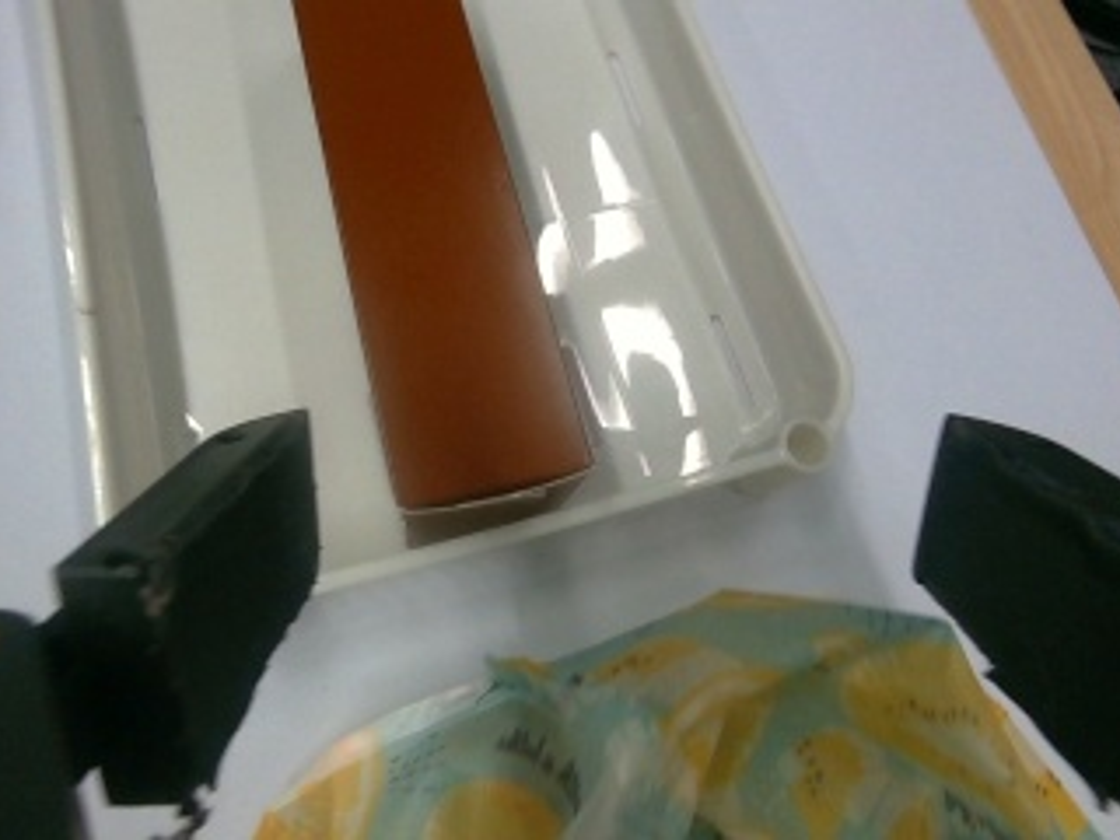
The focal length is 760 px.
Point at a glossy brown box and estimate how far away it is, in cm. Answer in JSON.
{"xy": [477, 411], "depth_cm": 18.2}
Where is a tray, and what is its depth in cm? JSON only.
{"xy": [705, 355], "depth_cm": 25.7}
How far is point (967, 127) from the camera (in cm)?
31.0
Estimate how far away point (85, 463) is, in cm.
22.2
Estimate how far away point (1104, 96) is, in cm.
35.8
